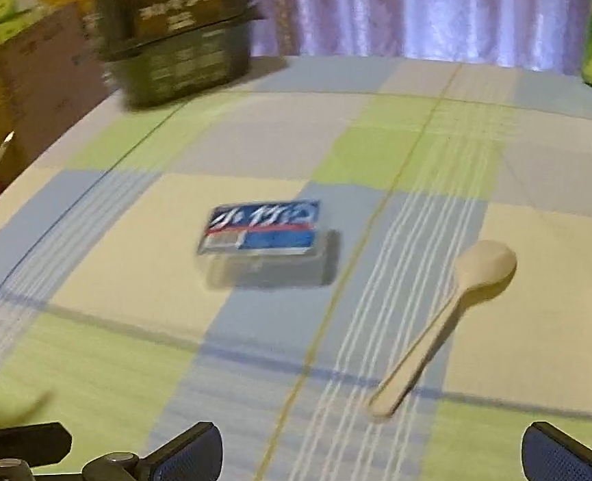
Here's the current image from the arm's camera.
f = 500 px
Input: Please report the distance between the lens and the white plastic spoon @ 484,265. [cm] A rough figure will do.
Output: roughly 31cm
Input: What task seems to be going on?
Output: A gripper seems to be getting ready to pick up something from the table.
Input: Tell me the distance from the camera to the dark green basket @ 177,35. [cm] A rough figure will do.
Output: roughly 54cm
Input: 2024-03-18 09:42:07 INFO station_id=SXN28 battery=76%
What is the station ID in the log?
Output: SXN28
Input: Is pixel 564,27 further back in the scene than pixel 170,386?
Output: yep
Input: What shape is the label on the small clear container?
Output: Rectangular
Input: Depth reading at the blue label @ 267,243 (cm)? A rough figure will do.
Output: roughly 32cm
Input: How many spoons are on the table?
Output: One spoon
